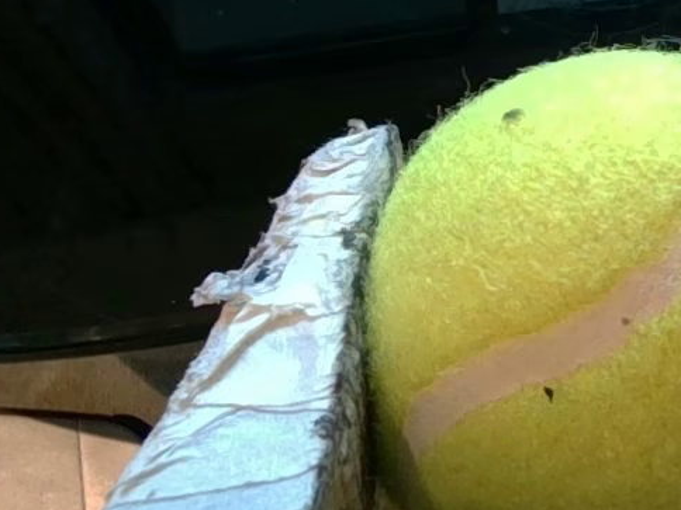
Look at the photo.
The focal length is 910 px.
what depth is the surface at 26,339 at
roughly 313 millimetres
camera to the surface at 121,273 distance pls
roughly 317 millimetres
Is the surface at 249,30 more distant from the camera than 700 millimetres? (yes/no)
no
